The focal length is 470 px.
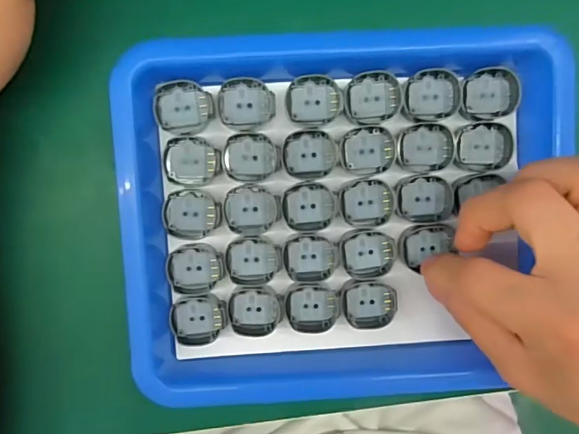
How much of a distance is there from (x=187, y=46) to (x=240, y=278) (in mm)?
120

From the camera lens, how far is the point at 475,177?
24.0 centimetres

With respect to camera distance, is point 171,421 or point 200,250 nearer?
point 200,250

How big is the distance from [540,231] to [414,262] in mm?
71

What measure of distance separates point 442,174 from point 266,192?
90 mm

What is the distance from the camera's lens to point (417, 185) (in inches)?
9.45

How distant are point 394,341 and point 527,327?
0.07 meters

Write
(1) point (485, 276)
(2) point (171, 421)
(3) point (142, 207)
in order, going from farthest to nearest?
(2) point (171, 421) > (3) point (142, 207) > (1) point (485, 276)

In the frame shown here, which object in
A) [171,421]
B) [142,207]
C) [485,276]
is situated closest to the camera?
[485,276]

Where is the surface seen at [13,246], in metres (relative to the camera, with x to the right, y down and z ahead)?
(-0.139, 0.015, 0.235)

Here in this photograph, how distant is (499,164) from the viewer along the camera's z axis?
0.782 ft

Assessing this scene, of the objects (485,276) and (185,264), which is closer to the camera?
(485,276)

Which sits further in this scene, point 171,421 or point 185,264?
point 171,421

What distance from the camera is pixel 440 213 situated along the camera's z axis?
241mm

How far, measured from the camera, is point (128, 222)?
0.722 feet

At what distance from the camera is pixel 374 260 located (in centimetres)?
24.1

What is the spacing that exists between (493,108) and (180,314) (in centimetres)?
19.0

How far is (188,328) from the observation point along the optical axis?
241mm

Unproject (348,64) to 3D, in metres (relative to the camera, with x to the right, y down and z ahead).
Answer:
(0.031, -0.079, 0.243)

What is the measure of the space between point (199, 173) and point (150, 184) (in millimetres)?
25

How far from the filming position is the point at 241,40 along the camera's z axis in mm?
248

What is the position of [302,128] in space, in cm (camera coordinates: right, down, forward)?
(0.7, -4.4, 23.4)

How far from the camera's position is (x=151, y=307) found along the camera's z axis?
228mm
